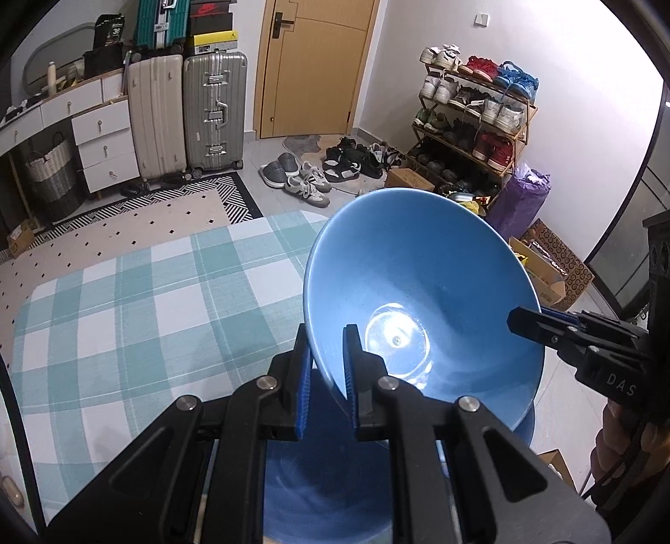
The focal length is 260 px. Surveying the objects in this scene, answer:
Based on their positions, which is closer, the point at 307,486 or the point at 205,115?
the point at 307,486

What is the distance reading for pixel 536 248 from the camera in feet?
4.483

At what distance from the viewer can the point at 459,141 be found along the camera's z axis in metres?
1.481

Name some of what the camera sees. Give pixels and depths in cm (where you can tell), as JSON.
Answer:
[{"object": "light blue bowl", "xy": [421, 290], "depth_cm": 23.8}, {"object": "patterned rug", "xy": [121, 226], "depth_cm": 122.1}, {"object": "darker blue bowl", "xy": [326, 487], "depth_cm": 25.5}, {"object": "shoe rack", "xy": [472, 119]}]

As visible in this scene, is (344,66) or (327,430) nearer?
(327,430)

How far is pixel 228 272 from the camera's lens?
1.566 feet

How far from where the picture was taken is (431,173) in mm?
1717

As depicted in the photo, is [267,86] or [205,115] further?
[267,86]

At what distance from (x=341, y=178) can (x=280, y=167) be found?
17.53 inches

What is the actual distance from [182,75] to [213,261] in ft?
4.908

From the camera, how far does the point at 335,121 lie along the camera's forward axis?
2511mm

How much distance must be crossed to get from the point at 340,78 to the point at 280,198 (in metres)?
1.599

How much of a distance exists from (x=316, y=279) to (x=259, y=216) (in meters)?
1.408

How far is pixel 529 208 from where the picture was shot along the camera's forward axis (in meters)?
1.257

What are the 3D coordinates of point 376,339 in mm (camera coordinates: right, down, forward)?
(35, 56, 213)

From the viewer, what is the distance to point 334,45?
5.914ft

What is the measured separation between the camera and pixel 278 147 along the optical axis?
218.6cm

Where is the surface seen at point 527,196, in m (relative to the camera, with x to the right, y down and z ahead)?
(1.103, -0.414, 1.158)
